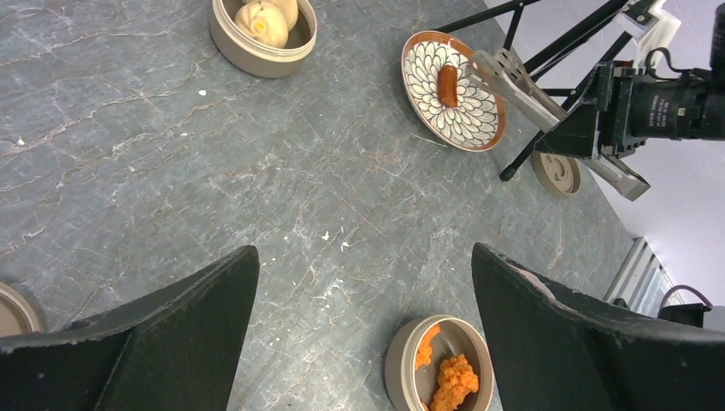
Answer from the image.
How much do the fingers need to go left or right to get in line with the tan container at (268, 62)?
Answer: 4.2 in left
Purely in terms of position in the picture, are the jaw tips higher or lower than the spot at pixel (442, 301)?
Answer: higher
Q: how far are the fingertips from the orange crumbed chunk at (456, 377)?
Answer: 12.5 in
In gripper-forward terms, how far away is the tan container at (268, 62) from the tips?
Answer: 11.7 in
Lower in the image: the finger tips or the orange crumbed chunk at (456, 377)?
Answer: the orange crumbed chunk at (456, 377)
